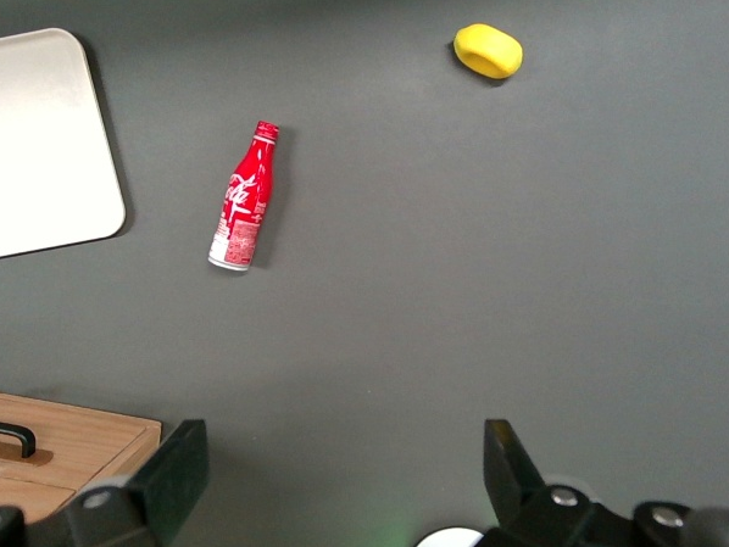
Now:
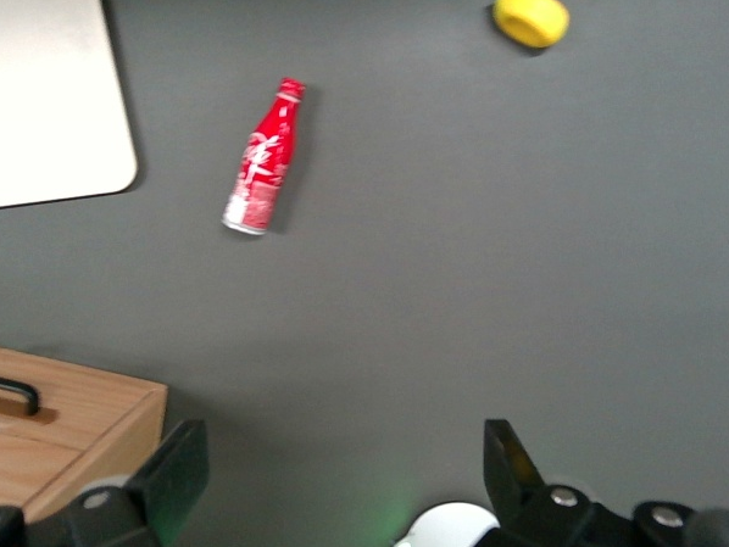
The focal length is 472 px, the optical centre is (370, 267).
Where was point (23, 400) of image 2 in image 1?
[19, 443]
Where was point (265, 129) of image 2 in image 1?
[242, 171]
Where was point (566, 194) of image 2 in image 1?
[537, 214]
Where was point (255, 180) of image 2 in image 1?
[236, 219]
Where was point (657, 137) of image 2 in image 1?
[621, 155]
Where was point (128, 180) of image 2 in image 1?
[117, 226]
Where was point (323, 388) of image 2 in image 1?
[314, 417]
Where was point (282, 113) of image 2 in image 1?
[259, 155]
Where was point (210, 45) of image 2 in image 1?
[190, 95]
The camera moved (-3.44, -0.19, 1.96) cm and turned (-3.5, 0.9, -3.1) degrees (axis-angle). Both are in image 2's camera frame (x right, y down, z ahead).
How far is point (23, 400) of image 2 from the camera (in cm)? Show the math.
Match in image 1: (19, 443)
Lens distortion: small
With the camera's turn undone = (19, 443) rotated by (3.5, -0.9, 3.1) degrees = (6, 394)
Shift in x = 6 - 23 = -17 px
Pixels from centre = 6 - 370 = -364 px
Depth = (focal length * move right - pixels from centre * move ahead) / shift = (472 * (-3.44) - (-364) * 1.96) / (-17) = (-1623.68 - (-713.44)) / (-17) = -910.24 / (-17) = 53.5 cm
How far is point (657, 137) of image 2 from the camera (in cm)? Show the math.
Match in image 1: (621, 155)
Lens distortion: small
With the camera's turn undone = (621, 155) rotated by (3.5, -0.9, 3.1) degrees = (622, 139)
Shift in x = 622 - 657 = -35 px
Pixels from centre = 622 - 370 = 252 px
Depth = (focal length * move right - pixels from centre * move ahead) / shift = (472 * (-3.44) - 252 * 1.96) / (-35) = (-1623.68 - 493.92) / (-35) = -2117.6 / (-35) = 60.5 cm
